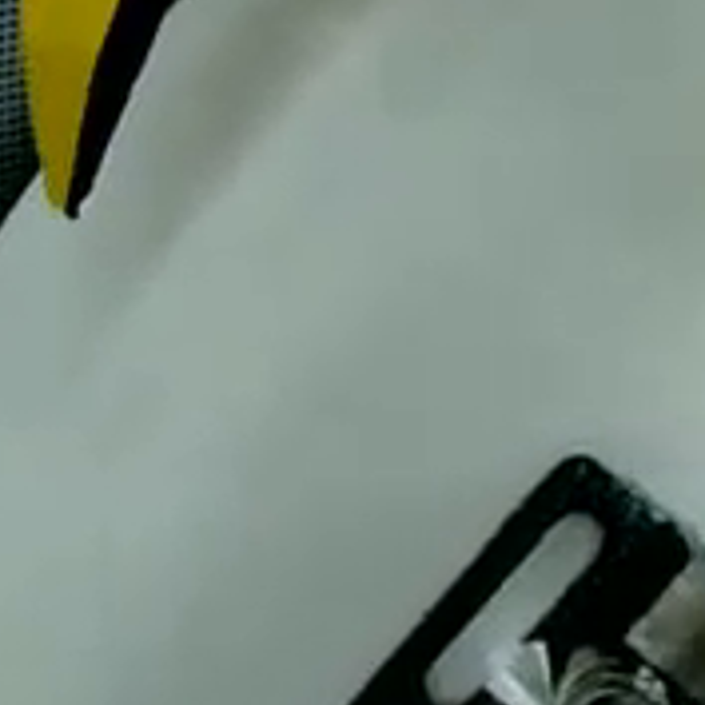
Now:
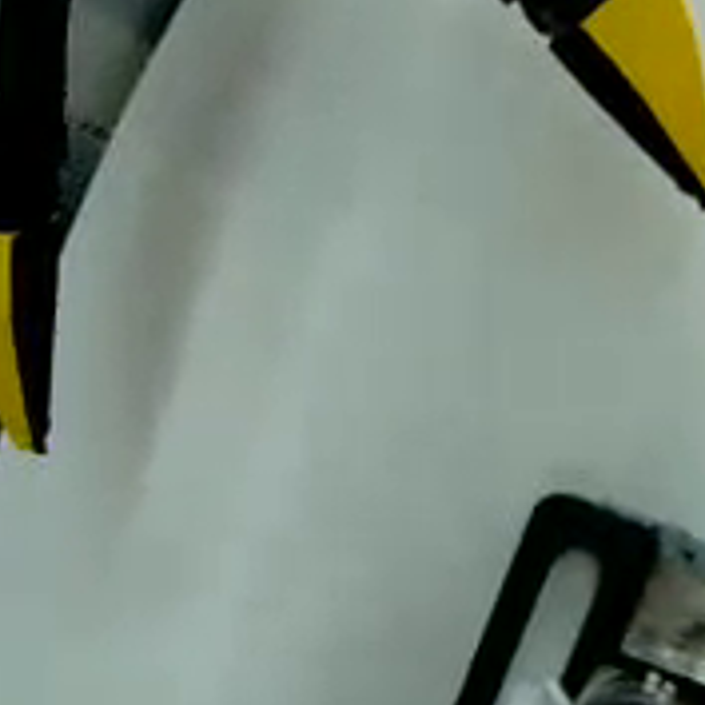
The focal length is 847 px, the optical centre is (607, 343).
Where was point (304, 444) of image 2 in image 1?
[336, 316]
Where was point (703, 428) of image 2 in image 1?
out of view
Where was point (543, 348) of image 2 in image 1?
[614, 303]
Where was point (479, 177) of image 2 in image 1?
[604, 110]
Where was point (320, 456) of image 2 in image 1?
[349, 333]
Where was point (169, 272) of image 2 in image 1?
[247, 93]
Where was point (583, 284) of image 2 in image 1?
[673, 253]
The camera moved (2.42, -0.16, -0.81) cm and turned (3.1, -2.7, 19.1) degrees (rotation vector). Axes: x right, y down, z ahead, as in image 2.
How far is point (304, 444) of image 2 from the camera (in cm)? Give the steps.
Same point in image 1: (336, 316)
Lens distortion: too large to triangulate
Depth by eye ~ 20.1 cm
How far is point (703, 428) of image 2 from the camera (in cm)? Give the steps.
Same point in image 1: out of view, so can't triangulate
Depth by eye ~ 19.4 cm
